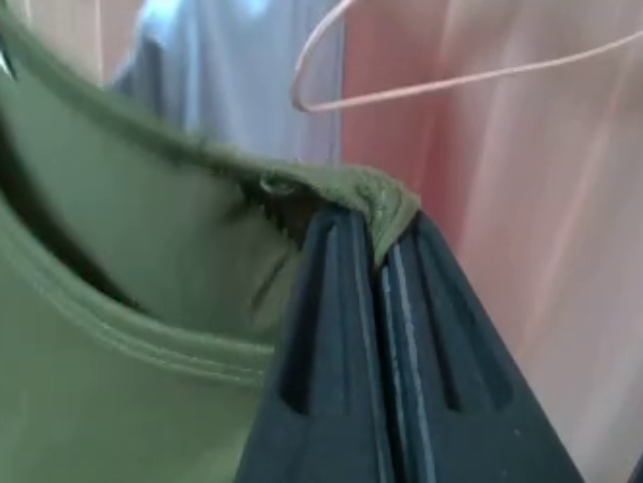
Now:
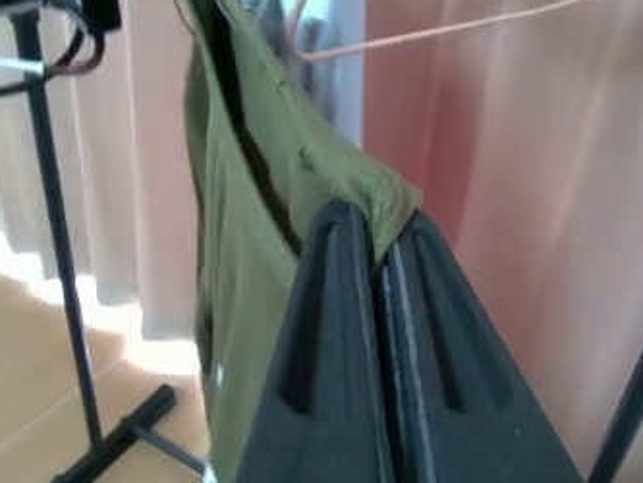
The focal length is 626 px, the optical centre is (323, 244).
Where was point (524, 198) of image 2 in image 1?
[522, 238]
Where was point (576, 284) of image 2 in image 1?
[573, 329]
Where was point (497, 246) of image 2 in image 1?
[491, 286]
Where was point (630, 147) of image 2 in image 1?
[636, 191]
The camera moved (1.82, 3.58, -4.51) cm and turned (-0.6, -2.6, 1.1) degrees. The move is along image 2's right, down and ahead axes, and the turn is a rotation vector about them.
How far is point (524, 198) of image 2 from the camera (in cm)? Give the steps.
Match in image 1: (522, 238)
Lens distortion: small
With the camera's turn undone = (522, 238) rotated by (0.6, 2.6, -1.1) degrees = (554, 227)
Shift in x = 554 - 524 = 30 px
Pixels from centre = 554 - 323 = 231 px
Depth = (focal length * move right - pixels from centre * move ahead) / shift = (626 * 1.82 - 231 * (-4.51)) / 30 = (1139.32 - (-1041.81)) / 30 = 2181.13 / 30 = 72.7 cm
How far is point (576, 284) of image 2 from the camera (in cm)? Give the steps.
Match in image 1: (573, 329)
Lens distortion: small
With the camera's turn undone = (573, 329) rotated by (0.6, 2.6, -1.1) degrees = (608, 319)
Shift in y = 319 - 284 = 35 px
Pixels from centre = 319 - 244 = 75 px
Depth = (focal length * move down - pixels from centre * move ahead) / shift = (626 * 3.58 - 75 * (-4.51)) / 35 = (2241.08 - (-338.25)) / 35 = 2579.33 / 35 = 73.7 cm
